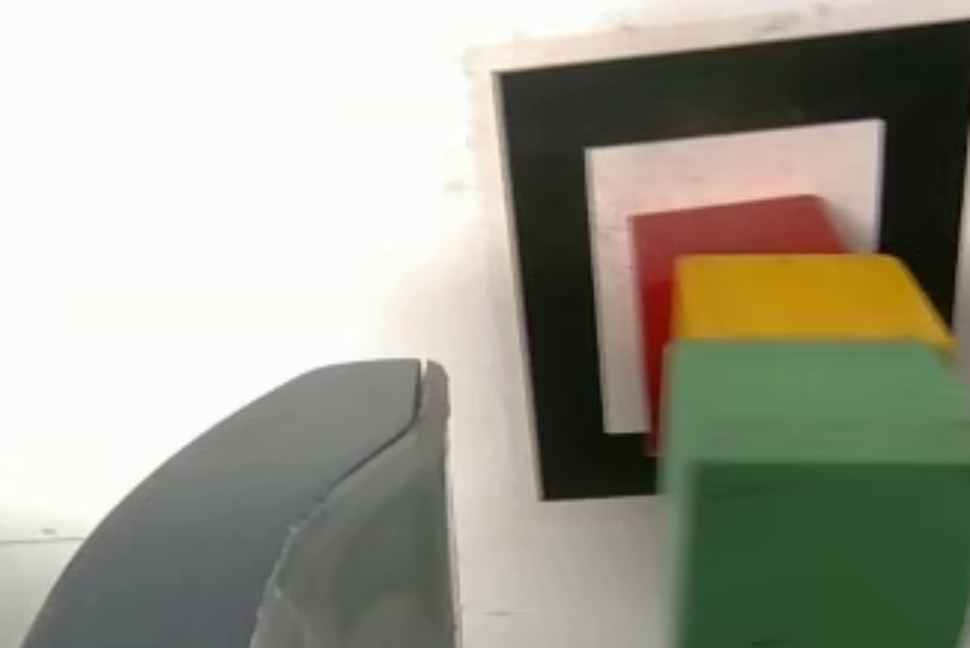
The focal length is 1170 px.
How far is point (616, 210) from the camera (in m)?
0.26
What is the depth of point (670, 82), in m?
0.24
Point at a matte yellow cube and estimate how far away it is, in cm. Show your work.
Location: (864, 294)
Edge pixels: (677, 291), (930, 305)
Size in the image = sqrt((930 - 677)^2 + (305 - 291)^2) = 253 px
Actual size ≈ 4.3 cm
Depth = focal length * actual size / size in the image = 1170 * 4.3 / 253 = 19.9 cm
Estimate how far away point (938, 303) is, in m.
0.26
